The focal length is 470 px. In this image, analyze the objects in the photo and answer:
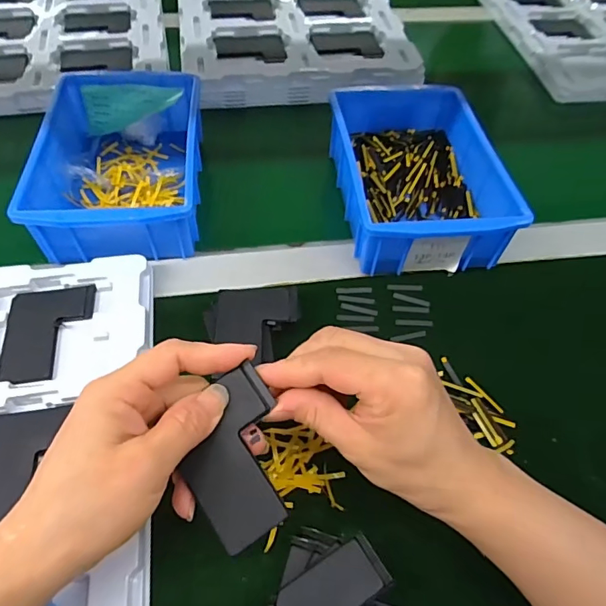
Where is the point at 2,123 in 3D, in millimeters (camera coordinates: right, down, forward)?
(-337, -201, 532)

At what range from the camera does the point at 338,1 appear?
2.160ft

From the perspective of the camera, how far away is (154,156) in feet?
1.589

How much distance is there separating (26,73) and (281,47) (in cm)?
29.5

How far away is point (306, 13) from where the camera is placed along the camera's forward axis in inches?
24.62

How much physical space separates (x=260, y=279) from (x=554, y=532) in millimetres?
271

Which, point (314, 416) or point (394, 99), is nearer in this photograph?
point (314, 416)

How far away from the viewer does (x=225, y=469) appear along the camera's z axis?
0.786ft

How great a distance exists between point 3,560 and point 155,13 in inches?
26.19

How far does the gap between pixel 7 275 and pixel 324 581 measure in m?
0.319

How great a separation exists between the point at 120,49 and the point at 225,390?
1.735 ft

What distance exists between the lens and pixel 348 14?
2.087 feet

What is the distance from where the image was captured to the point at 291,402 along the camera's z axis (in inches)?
9.71

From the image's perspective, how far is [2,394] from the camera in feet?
1.034

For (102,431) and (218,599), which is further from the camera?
(218,599)

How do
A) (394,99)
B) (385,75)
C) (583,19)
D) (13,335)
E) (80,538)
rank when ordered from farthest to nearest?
(583,19) > (385,75) > (394,99) > (13,335) > (80,538)

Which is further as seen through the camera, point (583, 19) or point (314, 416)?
point (583, 19)

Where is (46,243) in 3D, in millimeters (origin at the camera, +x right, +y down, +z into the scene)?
(-207, -48, 382)

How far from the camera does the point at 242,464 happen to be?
240 mm

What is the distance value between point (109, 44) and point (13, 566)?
599mm

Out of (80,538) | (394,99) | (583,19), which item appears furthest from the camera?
(583,19)

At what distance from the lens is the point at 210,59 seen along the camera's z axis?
1.823ft

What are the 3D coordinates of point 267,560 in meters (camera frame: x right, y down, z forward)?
(-0.021, 0.151, 0.277)
